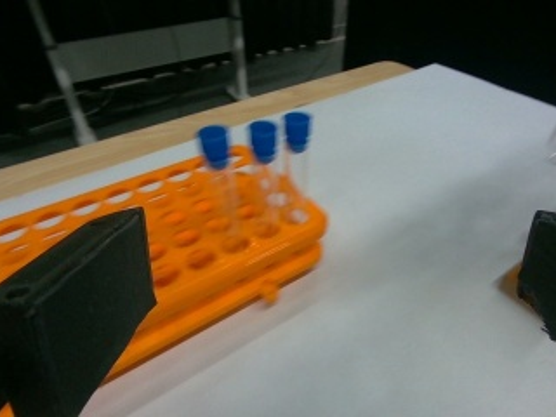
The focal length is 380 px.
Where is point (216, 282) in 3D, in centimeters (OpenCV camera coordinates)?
(-3.5, 4.2, 21.8)

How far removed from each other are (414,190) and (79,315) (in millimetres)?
330

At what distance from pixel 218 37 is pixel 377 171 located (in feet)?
5.268

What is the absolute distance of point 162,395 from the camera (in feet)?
0.699

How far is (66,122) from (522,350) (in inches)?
79.86

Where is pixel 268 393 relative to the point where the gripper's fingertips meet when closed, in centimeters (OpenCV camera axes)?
(-2.1, 9.6, 9.9)

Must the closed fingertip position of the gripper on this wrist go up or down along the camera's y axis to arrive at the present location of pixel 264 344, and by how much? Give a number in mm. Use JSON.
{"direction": "down", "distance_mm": 77}

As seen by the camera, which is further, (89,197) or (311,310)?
(89,197)

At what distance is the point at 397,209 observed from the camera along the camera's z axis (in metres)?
0.329

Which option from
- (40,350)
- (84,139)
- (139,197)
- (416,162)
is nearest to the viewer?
(40,350)

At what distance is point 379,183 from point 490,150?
148 mm

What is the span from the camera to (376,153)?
0.399 m

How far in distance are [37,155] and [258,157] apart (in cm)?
172.4

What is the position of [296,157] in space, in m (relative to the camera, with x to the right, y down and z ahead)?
(0.011, -0.030, 0.220)

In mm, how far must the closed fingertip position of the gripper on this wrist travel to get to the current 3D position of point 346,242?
192

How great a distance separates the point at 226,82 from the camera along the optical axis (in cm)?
211.6

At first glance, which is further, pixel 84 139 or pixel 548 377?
pixel 84 139

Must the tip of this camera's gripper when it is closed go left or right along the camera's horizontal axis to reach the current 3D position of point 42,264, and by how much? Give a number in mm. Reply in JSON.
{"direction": "left", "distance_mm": 55}

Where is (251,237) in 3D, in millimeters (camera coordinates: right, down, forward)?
(-16, 18, 239)

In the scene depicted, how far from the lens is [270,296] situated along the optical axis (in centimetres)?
24.5

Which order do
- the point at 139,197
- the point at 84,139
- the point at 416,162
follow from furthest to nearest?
the point at 84,139
the point at 416,162
the point at 139,197

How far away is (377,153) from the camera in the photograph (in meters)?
0.399

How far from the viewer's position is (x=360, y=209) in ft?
1.084

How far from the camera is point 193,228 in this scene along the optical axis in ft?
0.811

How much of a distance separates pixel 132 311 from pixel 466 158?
393 mm

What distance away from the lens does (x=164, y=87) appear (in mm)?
2084
